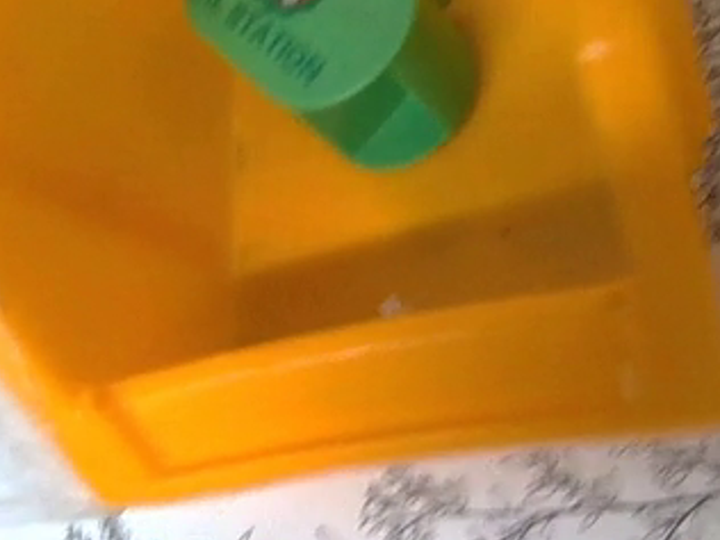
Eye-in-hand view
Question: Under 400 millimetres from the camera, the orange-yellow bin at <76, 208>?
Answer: Yes

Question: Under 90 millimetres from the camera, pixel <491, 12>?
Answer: No

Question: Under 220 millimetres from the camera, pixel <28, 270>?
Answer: Yes

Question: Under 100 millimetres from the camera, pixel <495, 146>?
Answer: No

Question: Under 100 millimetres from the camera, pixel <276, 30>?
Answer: No

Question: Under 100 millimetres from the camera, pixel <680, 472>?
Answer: No

